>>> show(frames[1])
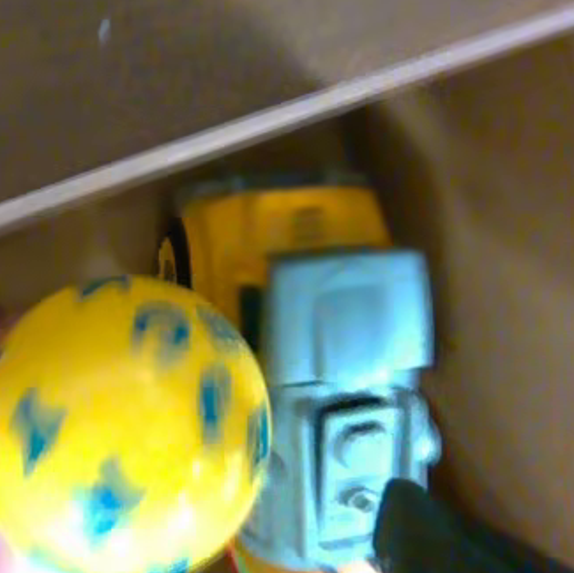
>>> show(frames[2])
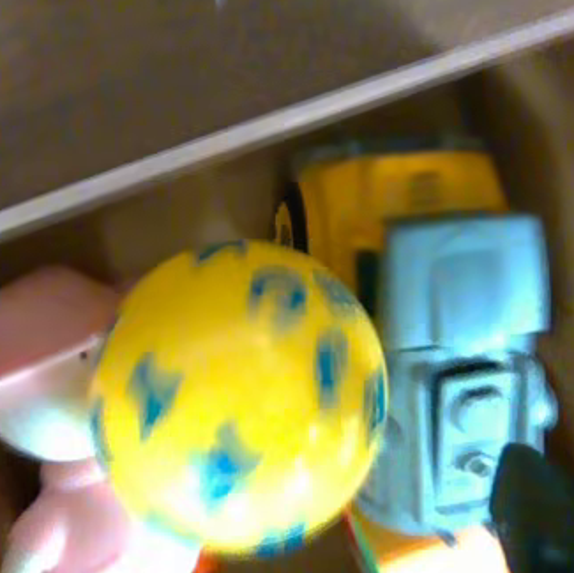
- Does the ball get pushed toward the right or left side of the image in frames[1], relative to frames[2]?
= left
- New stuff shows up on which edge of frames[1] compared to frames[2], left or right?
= right
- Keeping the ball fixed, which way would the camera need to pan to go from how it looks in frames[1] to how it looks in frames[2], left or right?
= left
